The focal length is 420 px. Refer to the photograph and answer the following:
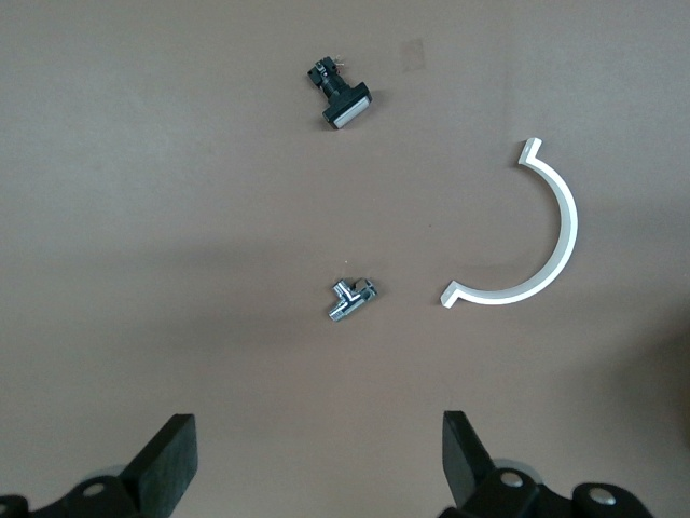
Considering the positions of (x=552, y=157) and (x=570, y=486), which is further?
(x=570, y=486)

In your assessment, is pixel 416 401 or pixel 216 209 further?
pixel 416 401

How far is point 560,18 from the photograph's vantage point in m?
0.401

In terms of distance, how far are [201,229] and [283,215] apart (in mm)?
96

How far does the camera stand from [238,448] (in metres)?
0.532

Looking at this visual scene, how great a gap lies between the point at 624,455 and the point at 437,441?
225 mm

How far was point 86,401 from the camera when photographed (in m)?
0.531

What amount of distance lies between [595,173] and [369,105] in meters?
0.245

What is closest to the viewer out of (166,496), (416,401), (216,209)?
(166,496)

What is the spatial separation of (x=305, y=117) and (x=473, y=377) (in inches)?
13.72

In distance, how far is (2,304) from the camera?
1.665 feet

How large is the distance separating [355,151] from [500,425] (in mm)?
364

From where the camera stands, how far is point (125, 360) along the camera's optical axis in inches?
20.23

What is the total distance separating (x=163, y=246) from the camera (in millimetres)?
478

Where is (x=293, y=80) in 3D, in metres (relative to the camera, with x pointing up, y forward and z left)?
(0.189, 0.429, 0.056)

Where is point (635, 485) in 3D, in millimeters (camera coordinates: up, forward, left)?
(-271, 508, -351)

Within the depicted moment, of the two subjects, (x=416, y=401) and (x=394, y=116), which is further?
(x=416, y=401)

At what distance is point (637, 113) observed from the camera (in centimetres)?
41.5

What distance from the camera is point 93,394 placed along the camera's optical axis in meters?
0.528

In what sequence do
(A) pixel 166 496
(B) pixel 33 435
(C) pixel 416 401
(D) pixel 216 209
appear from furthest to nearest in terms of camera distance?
(B) pixel 33 435, (C) pixel 416 401, (D) pixel 216 209, (A) pixel 166 496

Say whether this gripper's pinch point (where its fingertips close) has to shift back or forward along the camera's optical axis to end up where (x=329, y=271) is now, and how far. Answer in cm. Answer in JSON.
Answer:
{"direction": "forward", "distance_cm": 30.7}

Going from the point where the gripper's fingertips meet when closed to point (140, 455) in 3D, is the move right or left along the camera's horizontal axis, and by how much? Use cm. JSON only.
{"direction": "left", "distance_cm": 5.0}

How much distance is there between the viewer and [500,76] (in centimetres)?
41.5

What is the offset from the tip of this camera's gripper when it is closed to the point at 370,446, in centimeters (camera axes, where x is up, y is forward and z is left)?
(-16.5, 35.4, -3.8)

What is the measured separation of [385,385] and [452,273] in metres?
0.156

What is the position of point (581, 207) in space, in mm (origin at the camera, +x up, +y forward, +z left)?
(59, 438, -246)

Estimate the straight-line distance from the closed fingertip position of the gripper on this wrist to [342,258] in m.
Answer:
0.310
